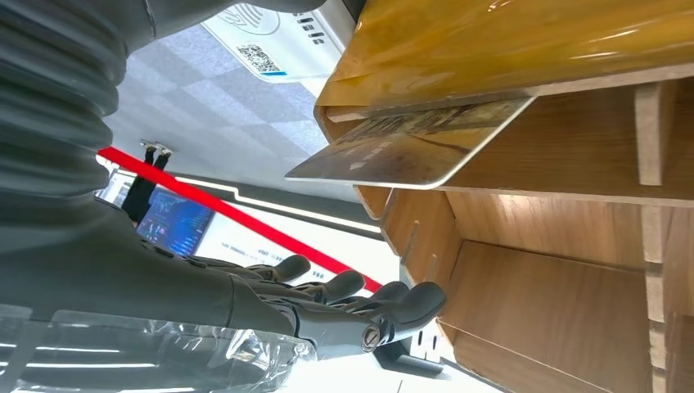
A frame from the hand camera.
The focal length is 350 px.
<question>From the camera, how far is the point at (424, 253)?
a) 4.3 inches
b) 7.5 inches
c) 13.0 inches</question>
<answer>b)</answer>
<question>What's the straight distance from the card near (409, 152) over to the point at (593, 259)?
a) 5.4 inches
b) 3.1 inches</question>
<answer>a)</answer>
<question>Using depth, how far is the point at (546, 108) from the point at (677, 106)?
a) 2.4 inches
b) 1.2 inches</question>
<answer>b)</answer>
<question>How far is the point at (623, 246) away from the point at (510, 266)?
a) 1.0 inches
b) 2.0 inches</question>
<answer>b)</answer>
